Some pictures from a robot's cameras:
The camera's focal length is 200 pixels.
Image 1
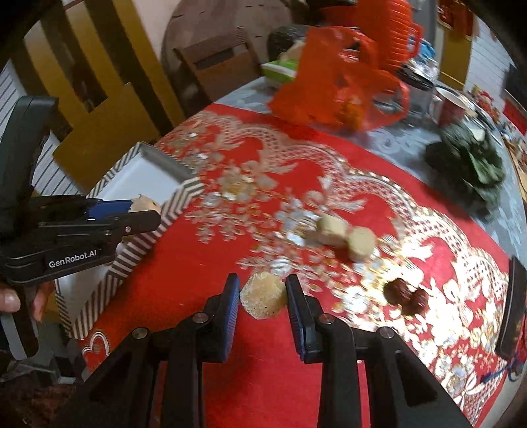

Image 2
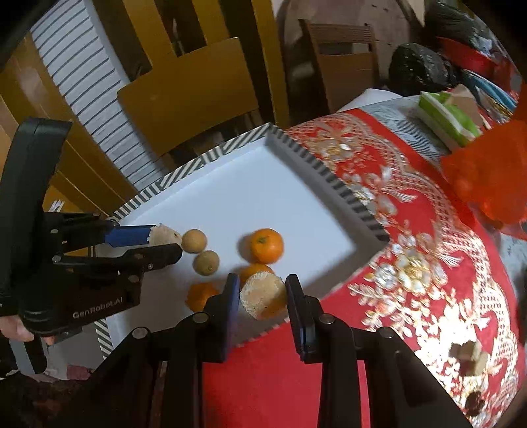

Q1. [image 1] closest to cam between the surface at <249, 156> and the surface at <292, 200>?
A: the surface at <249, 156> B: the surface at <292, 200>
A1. B

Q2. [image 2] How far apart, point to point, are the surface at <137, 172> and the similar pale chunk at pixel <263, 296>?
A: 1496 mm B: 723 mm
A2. B

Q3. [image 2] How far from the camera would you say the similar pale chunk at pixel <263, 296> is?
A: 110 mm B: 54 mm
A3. A

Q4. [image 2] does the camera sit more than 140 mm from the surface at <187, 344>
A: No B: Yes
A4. A

